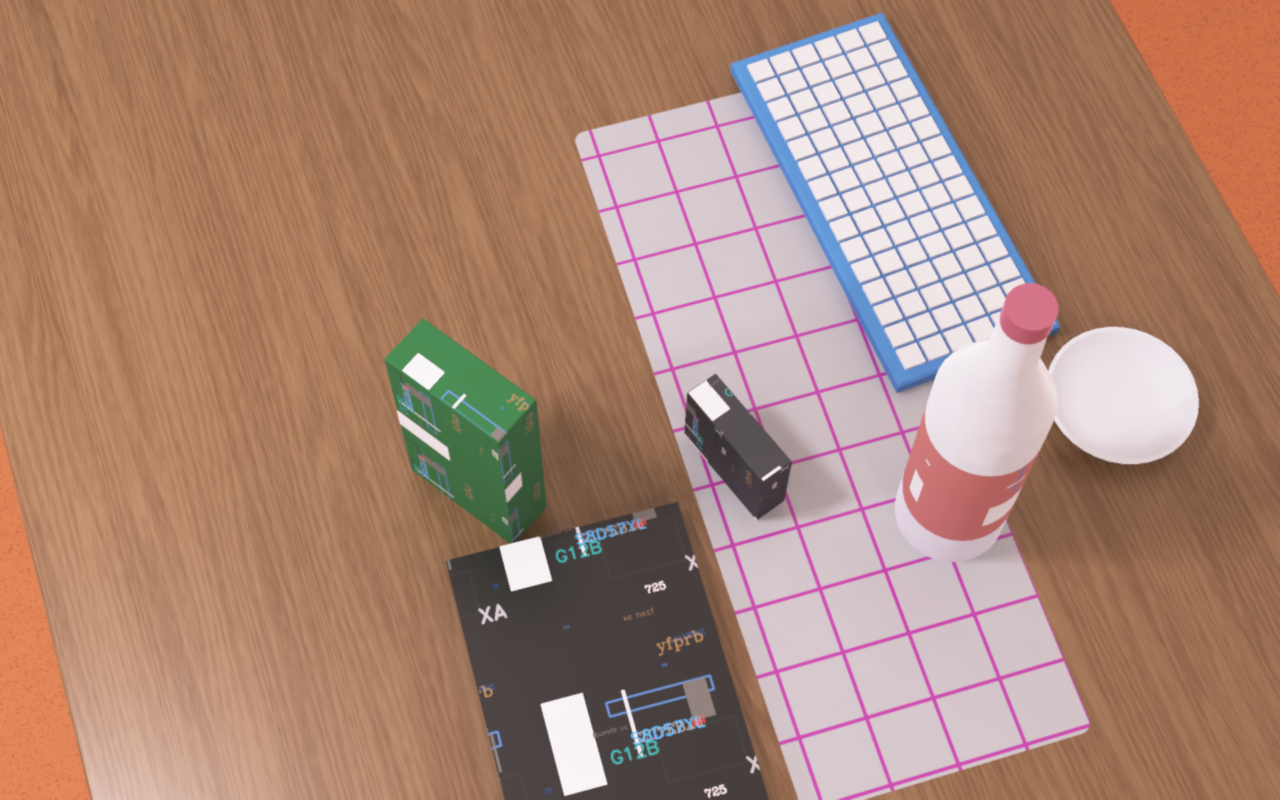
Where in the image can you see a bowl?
(1123, 395)

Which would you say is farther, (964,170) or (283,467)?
(964,170)

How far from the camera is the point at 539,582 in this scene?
1.304 m

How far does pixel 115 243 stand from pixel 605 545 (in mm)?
442

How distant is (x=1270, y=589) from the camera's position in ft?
4.341

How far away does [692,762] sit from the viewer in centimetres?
125.2

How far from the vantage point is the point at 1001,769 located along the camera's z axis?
1268 millimetres

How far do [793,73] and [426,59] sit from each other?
28.7 cm

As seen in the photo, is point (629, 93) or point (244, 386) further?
point (629, 93)

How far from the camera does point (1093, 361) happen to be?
1390mm

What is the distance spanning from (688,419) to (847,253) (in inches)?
7.31

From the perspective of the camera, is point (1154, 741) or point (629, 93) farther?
point (629, 93)

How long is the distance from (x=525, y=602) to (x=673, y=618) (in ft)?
0.329

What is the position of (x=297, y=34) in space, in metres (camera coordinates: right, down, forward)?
(-0.270, -0.288, 1.517)

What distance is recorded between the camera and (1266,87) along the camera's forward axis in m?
2.324

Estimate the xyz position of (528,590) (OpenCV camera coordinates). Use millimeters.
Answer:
(-75, 129, 1302)

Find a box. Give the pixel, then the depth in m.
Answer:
(468, 430), 1.196 m

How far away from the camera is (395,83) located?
1.497 m

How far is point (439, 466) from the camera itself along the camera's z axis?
51.26 inches
